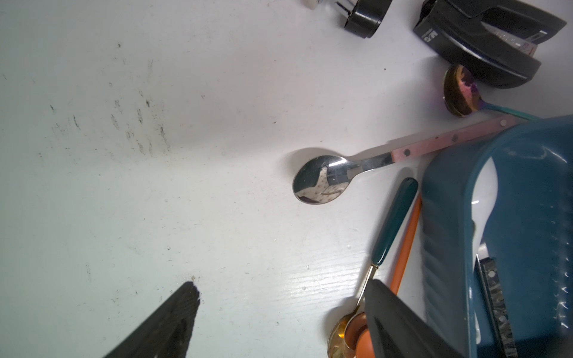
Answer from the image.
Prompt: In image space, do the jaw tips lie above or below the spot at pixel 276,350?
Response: above

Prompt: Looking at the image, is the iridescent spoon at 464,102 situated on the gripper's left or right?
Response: right

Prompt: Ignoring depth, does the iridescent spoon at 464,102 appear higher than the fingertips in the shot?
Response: yes

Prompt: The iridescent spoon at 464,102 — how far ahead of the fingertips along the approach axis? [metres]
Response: 0.126 metres

